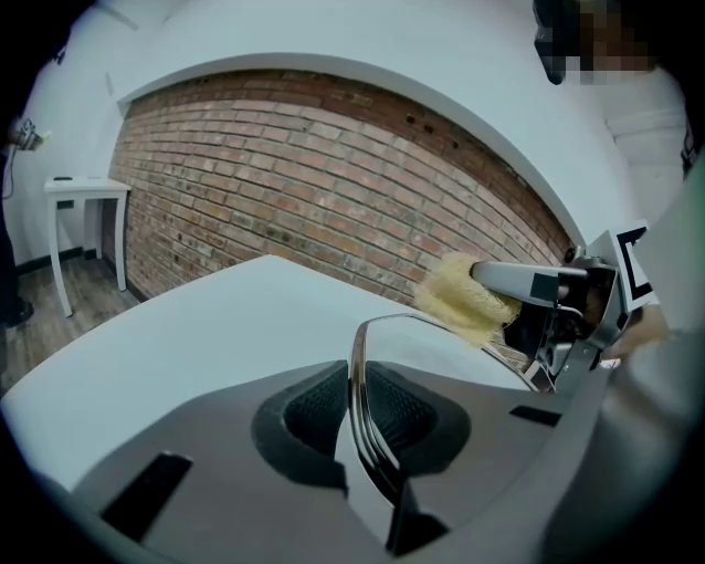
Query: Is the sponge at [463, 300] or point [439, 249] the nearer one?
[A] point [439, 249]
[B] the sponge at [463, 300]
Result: [B] the sponge at [463, 300]
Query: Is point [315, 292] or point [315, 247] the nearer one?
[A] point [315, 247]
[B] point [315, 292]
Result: [B] point [315, 292]
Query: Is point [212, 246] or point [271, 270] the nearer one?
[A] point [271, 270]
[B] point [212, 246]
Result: [A] point [271, 270]
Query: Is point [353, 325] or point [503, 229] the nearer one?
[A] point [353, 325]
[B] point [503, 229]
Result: [A] point [353, 325]
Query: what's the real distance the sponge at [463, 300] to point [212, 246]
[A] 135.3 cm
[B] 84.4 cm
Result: [B] 84.4 cm
